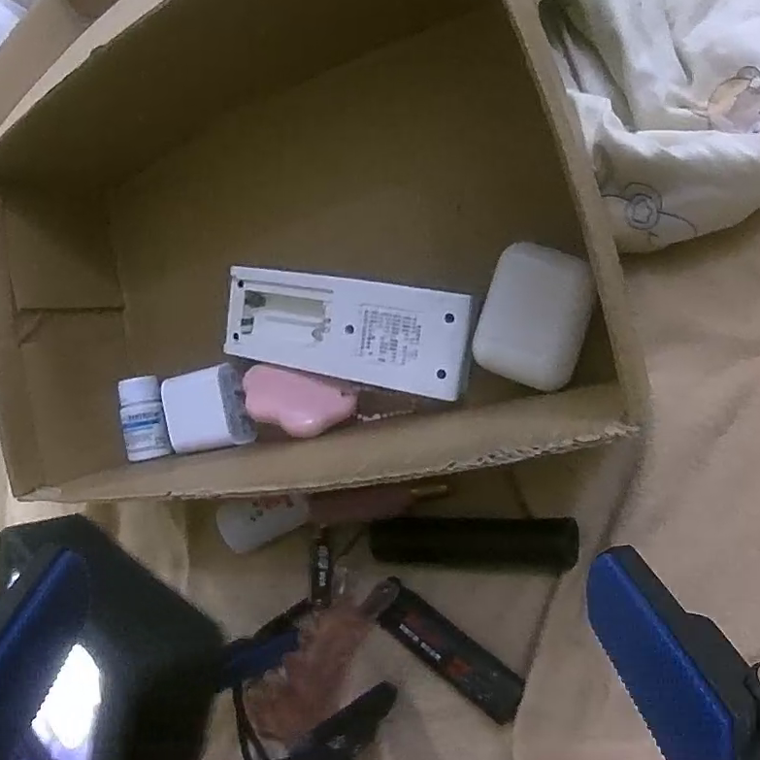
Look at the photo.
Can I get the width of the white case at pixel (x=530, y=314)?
Maybe 1.6 inches.
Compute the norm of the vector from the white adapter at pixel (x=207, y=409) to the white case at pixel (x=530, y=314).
Roughly 6.4 inches.
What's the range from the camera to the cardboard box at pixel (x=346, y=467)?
Its depth is about 7.5 inches.
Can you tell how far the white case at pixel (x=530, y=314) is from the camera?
It's about 8.7 inches away.
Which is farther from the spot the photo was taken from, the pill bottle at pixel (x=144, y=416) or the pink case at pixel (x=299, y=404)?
I'd go with the pill bottle.
